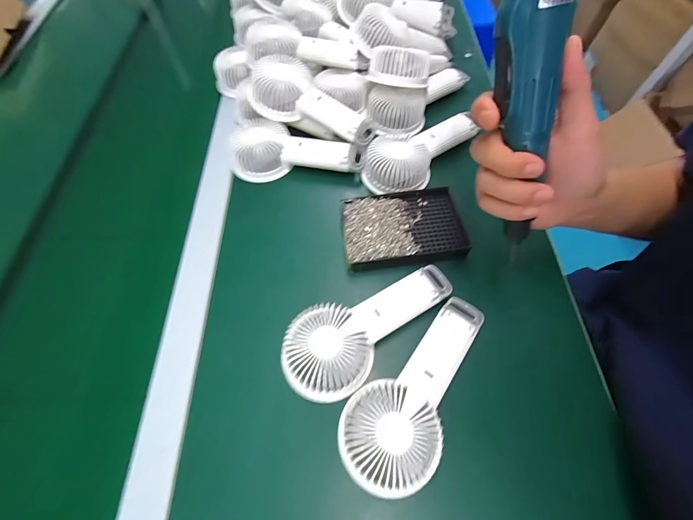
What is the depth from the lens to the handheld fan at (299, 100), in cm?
43.8
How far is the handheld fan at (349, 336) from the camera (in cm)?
31.4
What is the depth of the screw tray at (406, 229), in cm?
37.9
